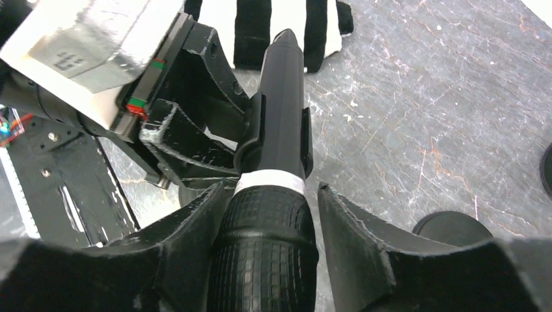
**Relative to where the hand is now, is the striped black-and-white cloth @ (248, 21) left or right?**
The answer is left.

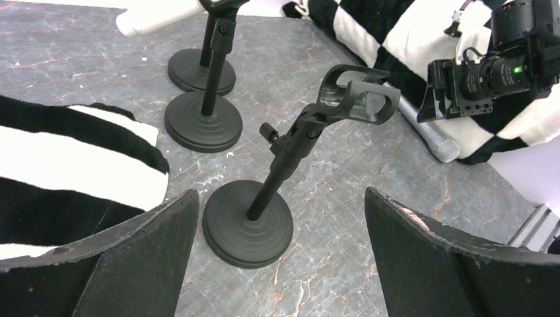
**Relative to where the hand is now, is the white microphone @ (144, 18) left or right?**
The answer is left.

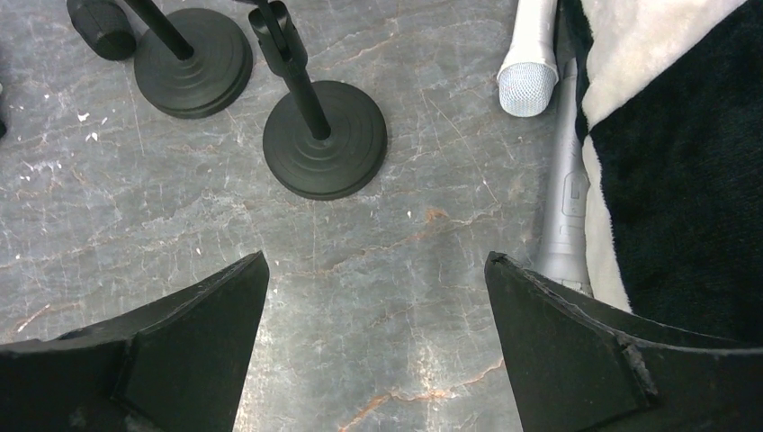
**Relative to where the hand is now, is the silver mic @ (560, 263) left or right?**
The answer is right.

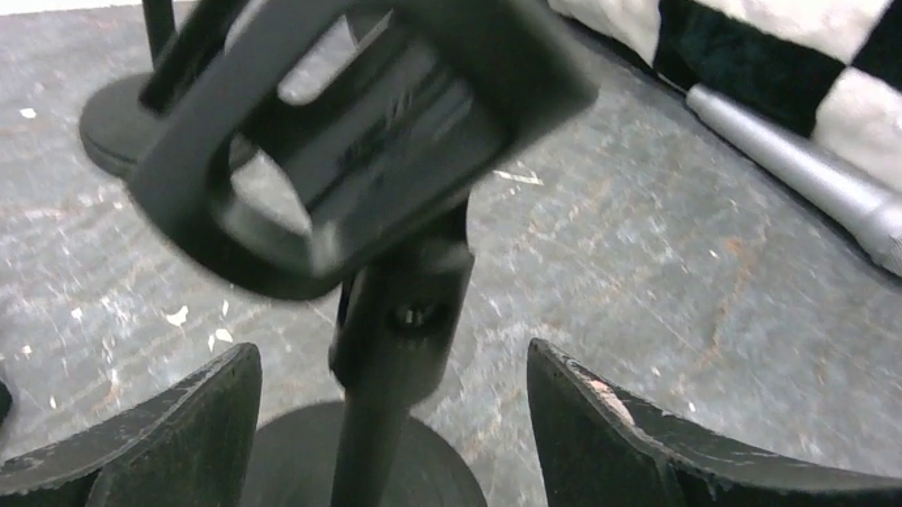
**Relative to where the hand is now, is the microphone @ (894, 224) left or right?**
The answer is right.

